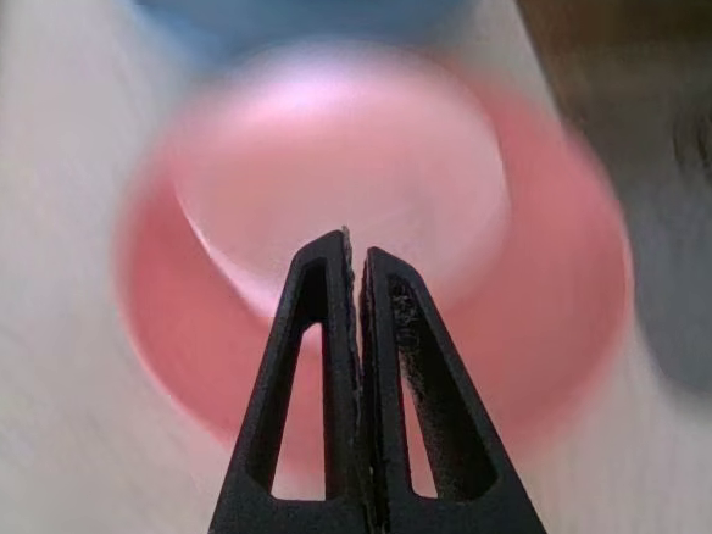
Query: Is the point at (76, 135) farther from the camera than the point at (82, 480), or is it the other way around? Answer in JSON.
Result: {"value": "point at (76, 135)"}
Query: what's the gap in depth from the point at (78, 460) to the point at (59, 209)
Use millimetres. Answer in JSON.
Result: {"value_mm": 66}
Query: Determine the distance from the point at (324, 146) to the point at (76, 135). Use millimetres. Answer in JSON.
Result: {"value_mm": 146}
